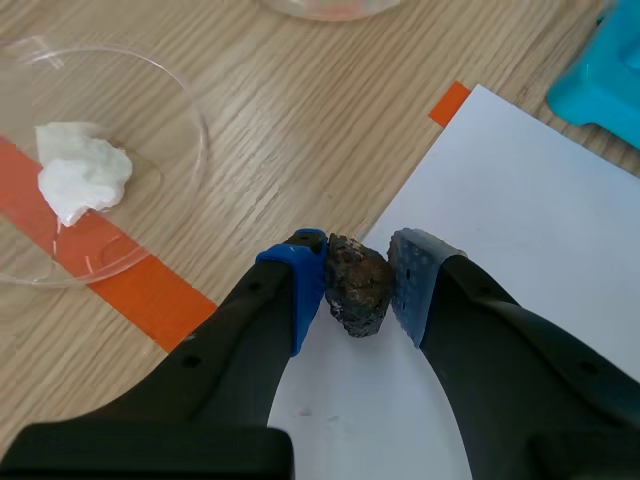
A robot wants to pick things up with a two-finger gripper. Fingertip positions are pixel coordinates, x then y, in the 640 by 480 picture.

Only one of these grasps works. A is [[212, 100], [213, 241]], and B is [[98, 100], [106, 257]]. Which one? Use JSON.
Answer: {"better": "B", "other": "misses"}

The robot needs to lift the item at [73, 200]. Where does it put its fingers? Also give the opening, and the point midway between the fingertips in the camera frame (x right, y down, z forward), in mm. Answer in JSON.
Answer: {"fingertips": [[31, 241], [147, 120]], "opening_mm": 54, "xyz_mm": [-78, -23, 130]}

